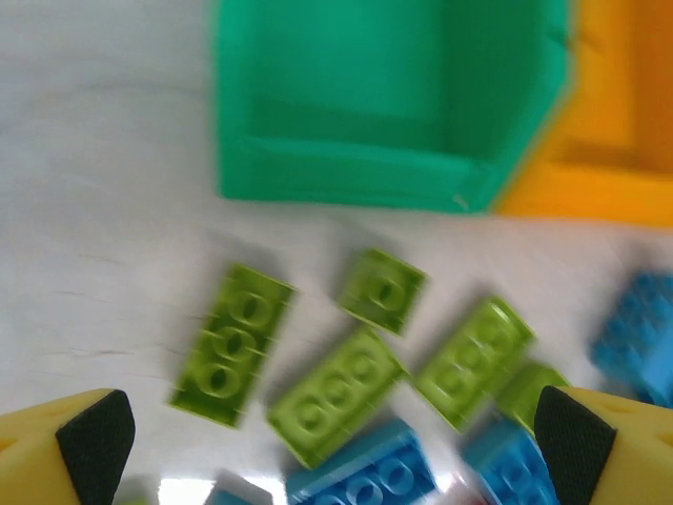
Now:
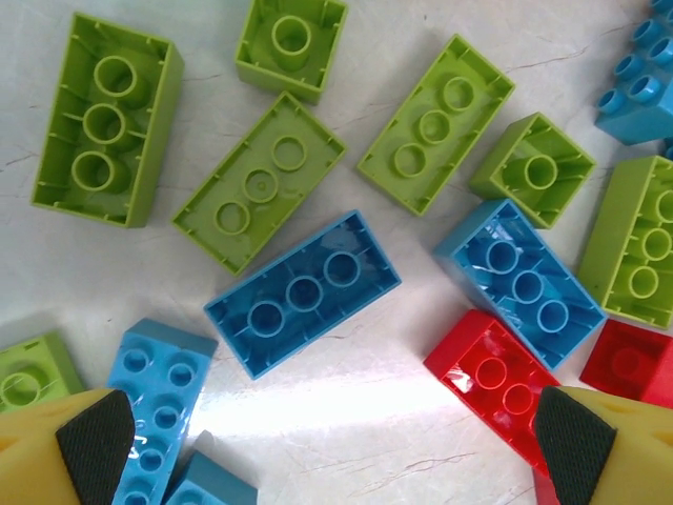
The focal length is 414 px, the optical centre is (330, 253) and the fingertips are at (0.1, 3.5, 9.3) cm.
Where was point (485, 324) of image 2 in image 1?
out of view
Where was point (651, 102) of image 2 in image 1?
[634, 368]
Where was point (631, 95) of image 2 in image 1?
[618, 353]
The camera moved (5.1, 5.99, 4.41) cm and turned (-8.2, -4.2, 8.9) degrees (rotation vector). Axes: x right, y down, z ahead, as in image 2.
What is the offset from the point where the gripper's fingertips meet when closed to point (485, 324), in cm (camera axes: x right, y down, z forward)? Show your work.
Match in image 1: out of view, so can't triangulate
Depth ≈ 15.6 cm
Right of the camera = (x - centre x) * depth / focal length = (485 - 330) * 15.6 / 414 = 5.8 cm
Down from the camera = (y - centre y) * depth / focal length = (324 - 253) * 15.6 / 414 = 2.7 cm
Offset = (right, down, depth) - fingertips = (5.8, 2.7, 15.6) - (0.1, 3.5, 9.3) = (5.7, -0.8, 6.3) cm
Between the fingers? no
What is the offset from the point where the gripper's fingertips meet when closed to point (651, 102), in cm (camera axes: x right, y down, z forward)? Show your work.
Match in image 1: (634, 368)
Lens distortion: small
With the camera's turn undone = (634, 368) rotated by (8.2, 4.2, -8.9) degrees = (686, 259)
Parallax in y = 259 - 102 = 157 px
Pixels from centre = 259 - 253 = 6 px
Depth = (focal length * move down - pixels from centre * move ahead) / parallax = (414 * 5.99 - 6 * 4.41) / 157 = (2479.86 - 26.46) / 157 = 2453.4 / 157 = 15.6 cm
Right of the camera ≈ 12.3 cm
Down from the camera ≈ -5.8 cm
Offset = (right, down, depth) - fingertips = (12.3, -5.8, 15.6) - (0.1, 3.5, 9.3) = (12.2, -9.3, 6.3) cm
Between the fingers? no
